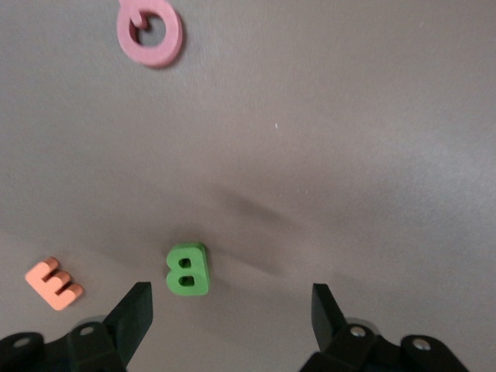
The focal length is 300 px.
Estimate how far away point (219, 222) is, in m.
0.178
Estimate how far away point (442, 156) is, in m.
0.160
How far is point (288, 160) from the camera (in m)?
0.167
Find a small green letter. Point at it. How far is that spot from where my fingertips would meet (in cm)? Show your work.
Where the fingertips would meet: pixel (231, 302), depth ~ 16.4 cm
Small green letter: pixel (188, 279), depth ~ 18.5 cm
Ahead = object depth - fingertip depth = 18.5 - 16.4 = 2.1 cm
Right of the fingertips ~ -2.8 cm
Down from the fingertips ~ -0.7 cm
Straight-line distance = sqrt(ahead**2 + right**2 + down**2) = sqrt(2.1**2 + (-2.8)**2 + (-0.7)**2) = 3.6 cm
